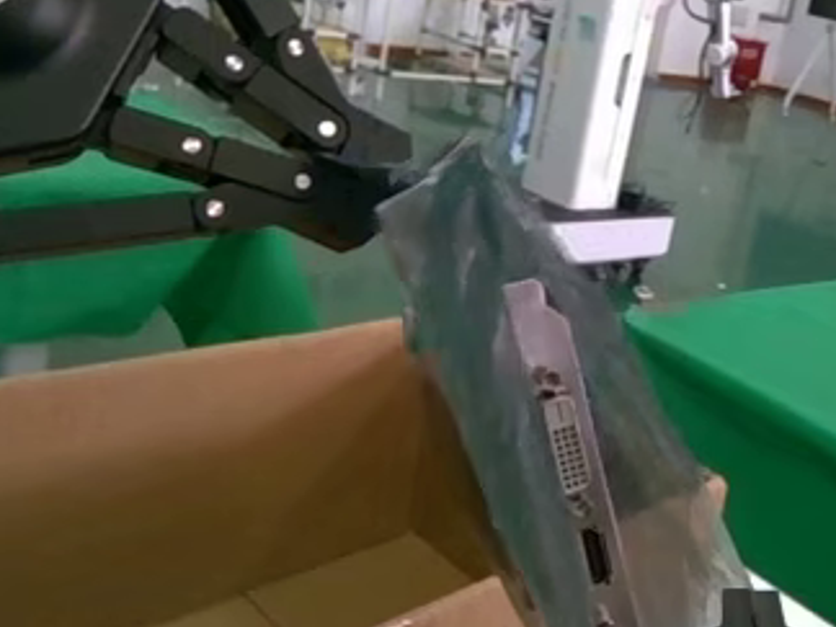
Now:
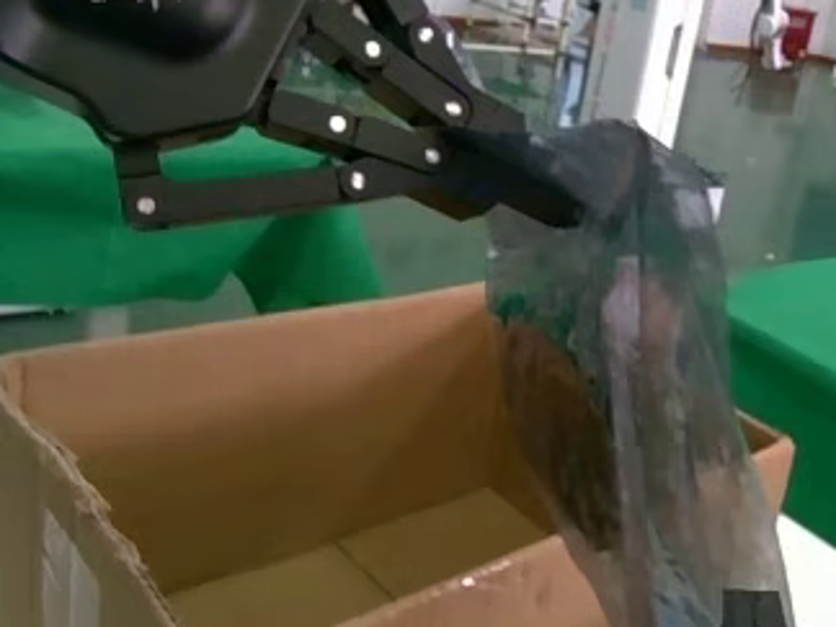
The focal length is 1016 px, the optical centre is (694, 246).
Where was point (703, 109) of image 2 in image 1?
[654, 138]
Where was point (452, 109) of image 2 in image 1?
[326, 129]
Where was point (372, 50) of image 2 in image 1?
[234, 64]
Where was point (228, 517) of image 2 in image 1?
[122, 571]
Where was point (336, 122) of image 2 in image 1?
[190, 144]
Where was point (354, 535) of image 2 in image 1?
[265, 586]
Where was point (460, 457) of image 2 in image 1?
[381, 501]
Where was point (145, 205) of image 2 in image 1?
out of view
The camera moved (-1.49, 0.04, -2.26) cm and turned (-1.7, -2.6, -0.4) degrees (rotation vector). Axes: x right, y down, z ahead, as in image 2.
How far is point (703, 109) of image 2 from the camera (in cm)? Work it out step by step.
In image 1: (654, 138)
Lens distortion: small
With the camera's turn undone = (654, 138) rotated by (1.7, 2.6, 0.4) degrees = (701, 107)
Parallax in x = 701 − 703 = -2 px, too small to triangulate
Depth by eye ≈ 596.0 cm
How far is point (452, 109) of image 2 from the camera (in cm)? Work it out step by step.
In image 1: (326, 129)
Lens distortion: small
With the camera's turn undone = (326, 129) rotated by (1.7, 2.6, 0.4) degrees = (377, 98)
Parallax in x = 377 − 452 = -75 px
Pixels from centre = 377 − 694 = -317 px
Depth = (focal length × move right − pixels from centre × move ahead) / parallax = (1016 × (-1.49) − (-317) × (-2.26)) / (-75) = (-1513.84 − 716.42) / (-75) = -2230.26 / (-75) = 29.7 cm
